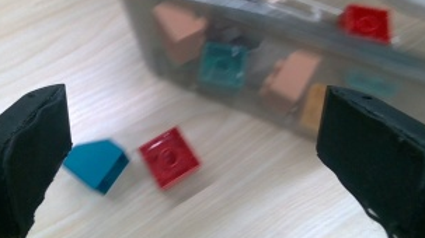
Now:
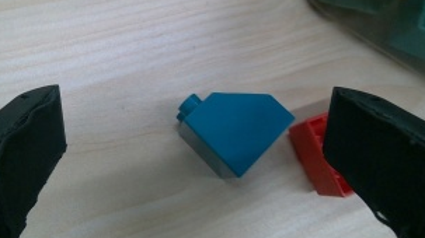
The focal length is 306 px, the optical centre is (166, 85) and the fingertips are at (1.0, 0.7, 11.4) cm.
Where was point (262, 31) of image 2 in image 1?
[124, 95]
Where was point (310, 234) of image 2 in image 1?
[159, 221]
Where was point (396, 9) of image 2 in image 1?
[187, 68]
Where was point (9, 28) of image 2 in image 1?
out of view
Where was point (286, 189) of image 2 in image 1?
[145, 194]
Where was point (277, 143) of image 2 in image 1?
[137, 166]
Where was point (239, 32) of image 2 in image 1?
[109, 99]
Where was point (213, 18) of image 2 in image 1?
[91, 94]
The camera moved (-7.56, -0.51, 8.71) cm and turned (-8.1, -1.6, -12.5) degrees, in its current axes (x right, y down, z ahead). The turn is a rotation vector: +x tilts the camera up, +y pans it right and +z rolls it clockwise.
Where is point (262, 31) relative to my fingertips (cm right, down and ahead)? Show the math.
Match in image 1: (124, 95)
Lens distortion: small
Without the rotation = (124, 95) rotated by (8.1, 1.6, 12.5) degrees = (136, 44)
Disparity in x = 136 - 262 = -126 px
Pixels from centre = 136 - 166 = -30 px
Depth = (focal length · move right - pixels from centre · move ahead) / disparity = (306 · (-7.56) - (-30) · 8.71) / (-126) = (-2313.36 - (-261.3)) / (-126) = -2052.06 / (-126) = 16.3 cm
Right of the camera = (x - centre x) · depth / focal length = (262 - 166) · 16.3 / 306 = 5.1 cm
Down from the camera = (y - centre y) · depth / focal length = (31 - 85) · 16.3 / 306 = -2.9 cm
Offset = (right, down, depth) - fingertips = (5.1, -2.9, 16.3) - (1.0, 0.7, 11.4) = (4.1, -3.6, 4.9) cm
Would the fingertips close on that exact spot? no
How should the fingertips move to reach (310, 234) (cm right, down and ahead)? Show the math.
Match in image 1: (159, 221)
Lens distortion: small
Without the rotation = (159, 221) rotated by (8.1, 1.6, 12.5) degrees = (144, 169)
Disparity in x = 144 - 310 = -166 px
Pixels from centre = 144 - 166 = -22 px
Depth = (focal length · move right - pixels from centre · move ahead) / disparity = (306 · (-7.56) - (-22) · 8.71) / (-166) = (-2313.36 - (-191.62)) / (-166) = -2121.74 / (-166) = 12.8 cm
Right of the camera = (x - centre x) · depth / focal length = (310 - 166) · 12.8 / 306 = 6.0 cm
Down from the camera = (y - centre y) · depth / focal length = (234 - 85) · 12.8 / 306 = 6.2 cm
Offset = (right, down, depth) - fingertips = (6.0, 6.2, 12.8) - (1.0, 0.7, 11.4) = (5.0, 5.5, 1.4) cm
Would the fingertips close on that exact spot? no
